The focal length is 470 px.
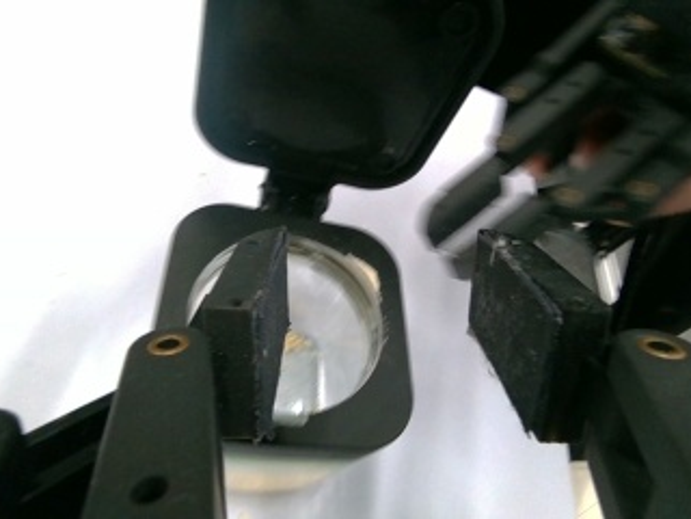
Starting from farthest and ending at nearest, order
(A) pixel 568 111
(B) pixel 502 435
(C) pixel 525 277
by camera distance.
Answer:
(B) pixel 502 435 → (A) pixel 568 111 → (C) pixel 525 277

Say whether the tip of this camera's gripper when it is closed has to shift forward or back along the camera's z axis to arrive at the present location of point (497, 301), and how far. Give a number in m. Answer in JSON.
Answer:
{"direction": "back", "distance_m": 0.021}

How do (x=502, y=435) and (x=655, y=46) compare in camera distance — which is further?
(x=502, y=435)

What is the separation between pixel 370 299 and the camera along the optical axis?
0.493 ft

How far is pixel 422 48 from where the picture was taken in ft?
0.40

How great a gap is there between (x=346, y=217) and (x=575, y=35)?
14.2cm

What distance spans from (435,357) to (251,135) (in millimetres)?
154

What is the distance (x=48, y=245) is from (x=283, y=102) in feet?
0.47

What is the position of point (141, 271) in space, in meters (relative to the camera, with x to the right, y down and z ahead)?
(-0.095, 0.006, 0.216)

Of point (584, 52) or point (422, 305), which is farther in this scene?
point (422, 305)

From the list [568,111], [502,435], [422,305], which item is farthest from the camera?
[422,305]

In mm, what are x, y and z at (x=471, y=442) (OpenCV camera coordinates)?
(60, 87, 225)

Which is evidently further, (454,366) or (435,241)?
(454,366)

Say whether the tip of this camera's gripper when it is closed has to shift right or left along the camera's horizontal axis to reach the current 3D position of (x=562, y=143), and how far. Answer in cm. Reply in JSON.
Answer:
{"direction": "right", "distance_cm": 8.2}

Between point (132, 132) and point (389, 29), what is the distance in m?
0.19

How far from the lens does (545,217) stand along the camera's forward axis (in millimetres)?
164

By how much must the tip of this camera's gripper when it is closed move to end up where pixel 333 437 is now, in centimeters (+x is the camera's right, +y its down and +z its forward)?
(-1.0, 4.4, 1.0)

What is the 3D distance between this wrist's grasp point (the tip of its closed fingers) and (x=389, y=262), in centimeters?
4.7

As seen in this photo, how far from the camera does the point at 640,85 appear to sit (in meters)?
0.17

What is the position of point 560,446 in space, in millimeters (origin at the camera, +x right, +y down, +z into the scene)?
(109, 95, 239)

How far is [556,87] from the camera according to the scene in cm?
18.3

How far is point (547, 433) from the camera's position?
0.08 meters

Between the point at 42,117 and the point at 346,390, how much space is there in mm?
224

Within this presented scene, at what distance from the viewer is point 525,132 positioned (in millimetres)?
182

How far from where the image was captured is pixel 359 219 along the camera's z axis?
0.28 metres

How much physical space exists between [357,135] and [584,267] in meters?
1.37

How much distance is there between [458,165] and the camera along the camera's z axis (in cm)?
33.3
